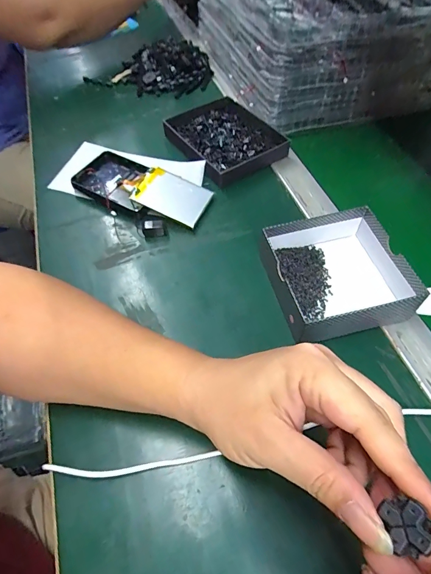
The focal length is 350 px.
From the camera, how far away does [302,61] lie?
430mm

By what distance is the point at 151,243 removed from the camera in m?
0.392

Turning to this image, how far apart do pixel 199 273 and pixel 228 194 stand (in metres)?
0.131

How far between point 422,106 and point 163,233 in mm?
457

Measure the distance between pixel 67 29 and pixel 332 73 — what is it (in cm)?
43.3

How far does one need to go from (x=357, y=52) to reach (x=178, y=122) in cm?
24.5

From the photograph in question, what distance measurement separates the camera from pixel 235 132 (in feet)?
1.595

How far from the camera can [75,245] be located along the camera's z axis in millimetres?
385

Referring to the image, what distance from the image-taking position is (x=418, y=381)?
29.6 centimetres

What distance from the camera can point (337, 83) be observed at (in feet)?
1.522

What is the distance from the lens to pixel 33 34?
58.0 cm

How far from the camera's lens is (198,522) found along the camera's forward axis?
0.244 m

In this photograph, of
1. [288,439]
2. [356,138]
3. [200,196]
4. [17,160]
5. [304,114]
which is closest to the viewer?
[288,439]

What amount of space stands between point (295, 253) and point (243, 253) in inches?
2.15

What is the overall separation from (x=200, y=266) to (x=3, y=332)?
187mm

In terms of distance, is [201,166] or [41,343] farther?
[201,166]

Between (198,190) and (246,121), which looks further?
(246,121)

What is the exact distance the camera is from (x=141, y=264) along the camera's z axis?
372mm

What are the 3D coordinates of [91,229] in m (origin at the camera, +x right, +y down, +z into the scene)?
(-0.142, -0.065, 0.401)

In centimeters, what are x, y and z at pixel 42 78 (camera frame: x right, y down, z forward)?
(-32.5, -39.3, 66.4)

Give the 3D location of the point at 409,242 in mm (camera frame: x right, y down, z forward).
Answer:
(351, -80, 637)

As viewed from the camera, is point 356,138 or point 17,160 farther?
point 17,160

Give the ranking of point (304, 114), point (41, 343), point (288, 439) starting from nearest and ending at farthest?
point (288, 439) → point (41, 343) → point (304, 114)
